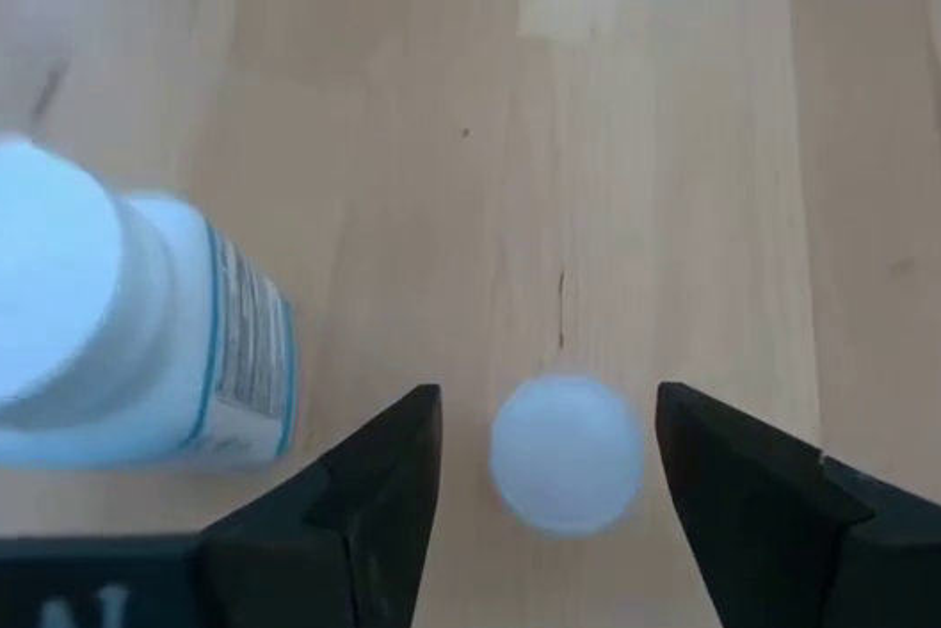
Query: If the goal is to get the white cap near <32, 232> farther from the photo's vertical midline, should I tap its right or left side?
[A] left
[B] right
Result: [B]
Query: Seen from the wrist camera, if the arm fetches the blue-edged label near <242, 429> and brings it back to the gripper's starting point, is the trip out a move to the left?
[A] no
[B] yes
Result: [B]
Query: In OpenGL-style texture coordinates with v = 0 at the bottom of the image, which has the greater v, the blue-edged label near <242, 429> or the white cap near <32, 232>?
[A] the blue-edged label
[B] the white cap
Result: [B]
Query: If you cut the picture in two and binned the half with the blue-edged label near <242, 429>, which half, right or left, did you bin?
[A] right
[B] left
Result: [B]
